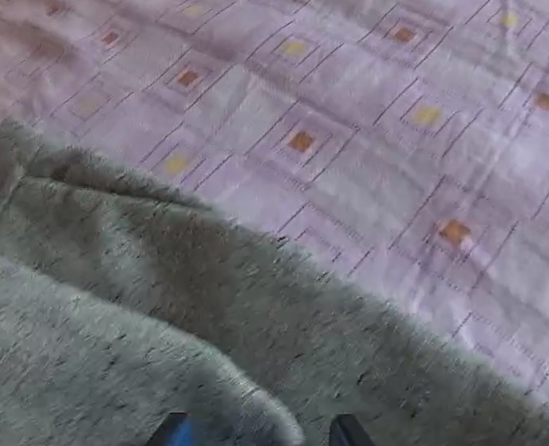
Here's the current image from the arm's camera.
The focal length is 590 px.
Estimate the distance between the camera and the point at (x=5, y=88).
Depth: 0.357 m.
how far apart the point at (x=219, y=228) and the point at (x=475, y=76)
It comes to 0.146 m.
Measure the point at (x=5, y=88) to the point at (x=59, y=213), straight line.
It's about 0.156 m.
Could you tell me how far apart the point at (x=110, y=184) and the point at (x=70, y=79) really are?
~0.123 m
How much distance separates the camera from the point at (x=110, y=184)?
It's 0.254 m away.
